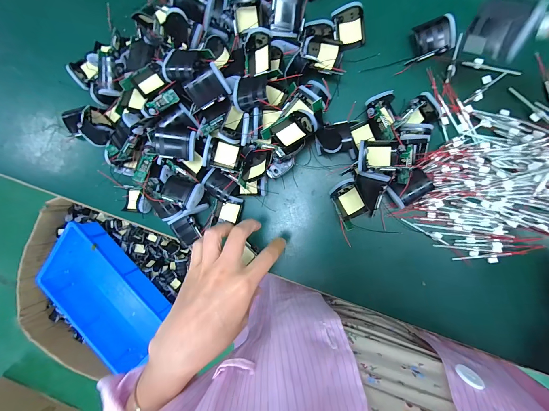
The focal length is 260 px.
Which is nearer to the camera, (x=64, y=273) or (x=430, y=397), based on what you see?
(x=430, y=397)

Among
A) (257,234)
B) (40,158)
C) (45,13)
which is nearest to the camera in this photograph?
(257,234)

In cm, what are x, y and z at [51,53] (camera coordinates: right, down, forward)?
(-39.2, -26.8, 44.9)

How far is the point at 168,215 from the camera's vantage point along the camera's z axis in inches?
13.37

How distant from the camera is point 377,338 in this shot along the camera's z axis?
235mm

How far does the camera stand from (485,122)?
0.950 feet

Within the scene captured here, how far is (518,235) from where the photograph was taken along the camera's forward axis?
0.967ft

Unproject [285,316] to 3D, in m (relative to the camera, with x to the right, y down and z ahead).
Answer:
(0.011, 0.111, 0.255)

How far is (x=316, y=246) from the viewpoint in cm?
34.4

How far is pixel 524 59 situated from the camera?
0.917 ft

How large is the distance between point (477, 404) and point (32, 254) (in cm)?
116.3

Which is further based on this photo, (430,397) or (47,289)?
(47,289)

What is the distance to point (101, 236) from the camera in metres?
0.744

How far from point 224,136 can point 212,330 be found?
0.646 ft

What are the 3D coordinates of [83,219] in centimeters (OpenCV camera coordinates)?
(-66.4, 5.0, 89.1)

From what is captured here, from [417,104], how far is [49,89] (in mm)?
551

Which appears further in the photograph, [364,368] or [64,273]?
[64,273]

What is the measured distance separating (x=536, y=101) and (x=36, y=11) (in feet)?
2.519

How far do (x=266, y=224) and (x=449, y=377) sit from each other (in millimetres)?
229

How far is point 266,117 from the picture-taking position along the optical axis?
11.84 inches

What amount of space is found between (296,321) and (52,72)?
0.559 metres

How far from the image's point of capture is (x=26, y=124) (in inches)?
15.04

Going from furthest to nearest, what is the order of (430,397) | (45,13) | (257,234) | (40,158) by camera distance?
1. (45,13)
2. (40,158)
3. (257,234)
4. (430,397)
